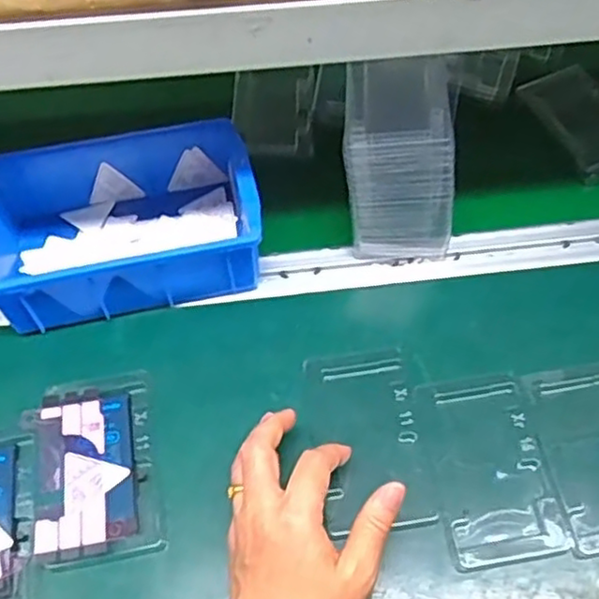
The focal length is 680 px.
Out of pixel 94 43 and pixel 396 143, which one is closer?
pixel 94 43

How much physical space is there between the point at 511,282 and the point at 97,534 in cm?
35.2

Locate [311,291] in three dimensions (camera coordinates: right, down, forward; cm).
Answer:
(1.0, -0.7, 55.4)

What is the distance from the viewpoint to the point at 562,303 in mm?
514

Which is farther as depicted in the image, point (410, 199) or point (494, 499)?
point (410, 199)

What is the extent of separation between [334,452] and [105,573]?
0.526 feet

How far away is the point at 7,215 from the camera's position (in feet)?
1.83

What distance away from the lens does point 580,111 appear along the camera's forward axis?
63.4 cm

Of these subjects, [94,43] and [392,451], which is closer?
[94,43]

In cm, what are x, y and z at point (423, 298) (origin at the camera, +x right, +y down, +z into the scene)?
(9.5, -0.1, 51.8)

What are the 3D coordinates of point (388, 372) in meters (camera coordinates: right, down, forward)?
(0.064, 0.053, 0.484)

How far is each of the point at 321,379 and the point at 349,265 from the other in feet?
0.37

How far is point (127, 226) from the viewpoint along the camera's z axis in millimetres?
569

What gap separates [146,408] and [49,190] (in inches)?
8.42

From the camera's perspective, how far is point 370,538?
37.5 centimetres

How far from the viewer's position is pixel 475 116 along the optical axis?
0.65m

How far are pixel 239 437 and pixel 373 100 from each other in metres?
0.25

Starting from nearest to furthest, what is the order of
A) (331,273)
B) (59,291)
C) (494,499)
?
1. (494,499)
2. (59,291)
3. (331,273)

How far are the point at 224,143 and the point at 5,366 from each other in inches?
9.48

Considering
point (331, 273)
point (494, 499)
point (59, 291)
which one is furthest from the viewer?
point (331, 273)

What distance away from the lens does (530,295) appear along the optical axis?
520 mm

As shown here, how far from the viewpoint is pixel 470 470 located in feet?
1.44

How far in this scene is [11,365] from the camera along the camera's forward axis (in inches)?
20.74
